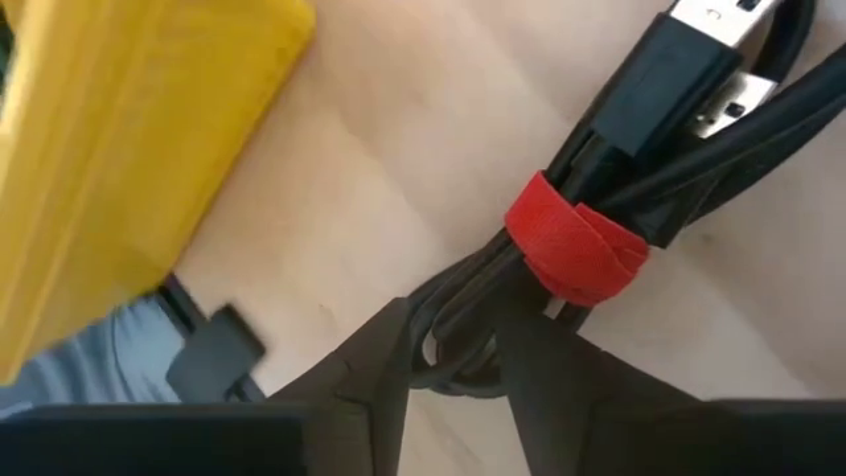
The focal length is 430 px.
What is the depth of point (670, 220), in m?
0.080
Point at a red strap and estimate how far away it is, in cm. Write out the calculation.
Location: (574, 245)
Edges: (544, 286), (593, 211)
Span in pixels = sqrt((593 - 544)**2 + (286 - 211)**2) = 90 px
Physical span ~ 1.8 cm
Depth = focal length * physical span / span in pixels = 430 * 1.8 / 90 = 8.6 cm
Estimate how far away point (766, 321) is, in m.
0.099
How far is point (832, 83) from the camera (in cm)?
6.6
